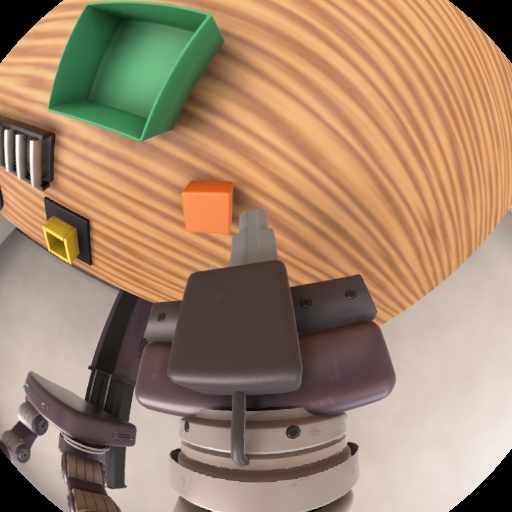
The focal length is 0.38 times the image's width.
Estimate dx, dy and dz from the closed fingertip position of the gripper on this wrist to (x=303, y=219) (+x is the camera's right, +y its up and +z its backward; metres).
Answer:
(0.061, 0.020, -0.081)

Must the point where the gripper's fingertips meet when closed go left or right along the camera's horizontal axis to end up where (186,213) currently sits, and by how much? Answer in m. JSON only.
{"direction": "left", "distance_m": 0.072}

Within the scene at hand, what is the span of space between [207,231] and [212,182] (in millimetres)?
54

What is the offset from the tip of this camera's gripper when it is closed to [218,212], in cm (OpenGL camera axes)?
(-3.8, 1.8, -3.4)

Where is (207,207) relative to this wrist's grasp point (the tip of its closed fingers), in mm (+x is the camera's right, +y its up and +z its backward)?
(-48, 23, -29)

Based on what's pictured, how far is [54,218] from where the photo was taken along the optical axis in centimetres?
19.6

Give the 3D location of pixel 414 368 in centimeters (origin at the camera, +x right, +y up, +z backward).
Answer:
(99.4, -70.6, -77.2)

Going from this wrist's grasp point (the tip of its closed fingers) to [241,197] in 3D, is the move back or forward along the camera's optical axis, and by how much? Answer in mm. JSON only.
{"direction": "forward", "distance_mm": 60}

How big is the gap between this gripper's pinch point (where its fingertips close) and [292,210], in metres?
0.09

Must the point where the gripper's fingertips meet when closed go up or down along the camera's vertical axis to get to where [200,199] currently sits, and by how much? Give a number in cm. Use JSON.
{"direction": "up", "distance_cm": 3.0}

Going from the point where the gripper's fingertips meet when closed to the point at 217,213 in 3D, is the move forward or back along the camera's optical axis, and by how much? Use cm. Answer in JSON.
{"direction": "forward", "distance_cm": 3.4}

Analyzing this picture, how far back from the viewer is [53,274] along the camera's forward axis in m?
1.18

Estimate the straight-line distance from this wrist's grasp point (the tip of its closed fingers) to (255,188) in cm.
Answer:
7.2

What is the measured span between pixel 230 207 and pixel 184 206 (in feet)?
0.16

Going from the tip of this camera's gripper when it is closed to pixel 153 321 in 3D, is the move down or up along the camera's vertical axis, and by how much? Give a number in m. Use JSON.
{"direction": "down", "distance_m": 0.055}

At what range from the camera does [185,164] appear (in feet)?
0.61

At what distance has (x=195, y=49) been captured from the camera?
7.3 centimetres

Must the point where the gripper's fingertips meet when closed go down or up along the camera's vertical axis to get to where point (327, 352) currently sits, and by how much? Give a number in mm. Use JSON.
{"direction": "down", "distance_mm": 56}

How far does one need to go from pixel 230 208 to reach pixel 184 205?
4.8cm

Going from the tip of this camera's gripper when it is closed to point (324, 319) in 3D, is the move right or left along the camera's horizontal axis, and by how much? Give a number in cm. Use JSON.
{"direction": "right", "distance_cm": 2.4}
